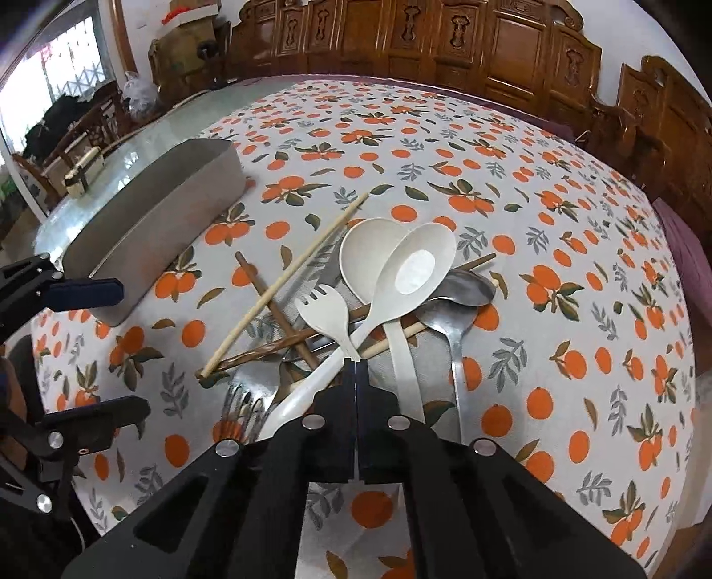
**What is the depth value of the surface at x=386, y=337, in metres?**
About 0.158 m

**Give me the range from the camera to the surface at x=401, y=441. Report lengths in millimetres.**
About 74 mm

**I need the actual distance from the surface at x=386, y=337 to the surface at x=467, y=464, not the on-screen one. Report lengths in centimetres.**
About 9.8 cm

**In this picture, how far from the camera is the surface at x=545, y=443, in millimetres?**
About 116 mm

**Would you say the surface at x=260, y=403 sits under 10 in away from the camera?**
Yes

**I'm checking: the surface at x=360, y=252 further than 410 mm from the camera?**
No

